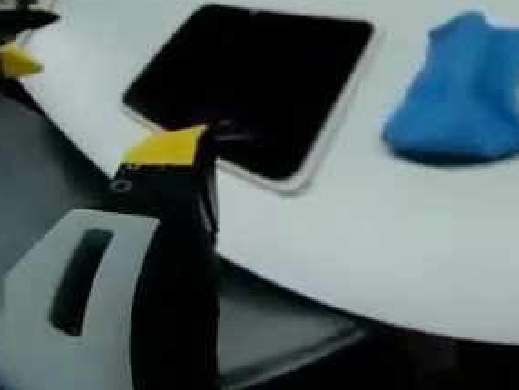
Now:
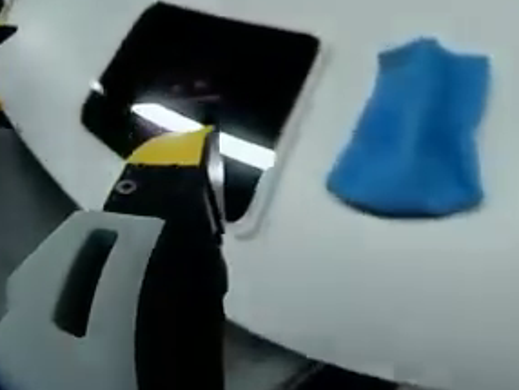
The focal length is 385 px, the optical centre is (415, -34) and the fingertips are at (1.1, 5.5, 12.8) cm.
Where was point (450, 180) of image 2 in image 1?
[498, 129]
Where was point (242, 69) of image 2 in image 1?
[295, 53]
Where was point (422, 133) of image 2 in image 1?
[470, 91]
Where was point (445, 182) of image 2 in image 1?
[493, 131]
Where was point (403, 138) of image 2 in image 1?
[453, 96]
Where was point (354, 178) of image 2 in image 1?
[408, 130]
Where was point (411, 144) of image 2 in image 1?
[460, 100]
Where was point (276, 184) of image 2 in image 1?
[332, 140]
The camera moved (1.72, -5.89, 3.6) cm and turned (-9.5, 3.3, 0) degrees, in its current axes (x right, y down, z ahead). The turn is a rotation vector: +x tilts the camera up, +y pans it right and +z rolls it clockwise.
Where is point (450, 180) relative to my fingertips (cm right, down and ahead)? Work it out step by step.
Same point in image 1: (498, 129)
Lens distortion: too large to triangulate
Depth ≈ 18.2 cm
Right of the camera ≈ 1.9 cm
Down from the camera ≈ 11.4 cm
Offset = (right, down, depth) - fingertips = (1.9, 11.4, 18.2) - (1.1, 5.5, 12.8) = (0.8, 5.9, 5.4) cm
Would the fingertips close on that exact spot? no
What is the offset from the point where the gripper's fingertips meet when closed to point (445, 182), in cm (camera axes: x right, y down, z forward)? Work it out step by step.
Same point in image 1: (493, 131)
Lens distortion: too large to triangulate
Depth ≈ 18.1 cm
Right of the camera ≈ 1.6 cm
Down from the camera ≈ 11.5 cm
Offset = (right, down, depth) - fingertips = (1.6, 11.5, 18.1) - (1.1, 5.5, 12.8) = (0.5, 6.0, 5.3) cm
Would the fingertips close on that exact spot? no
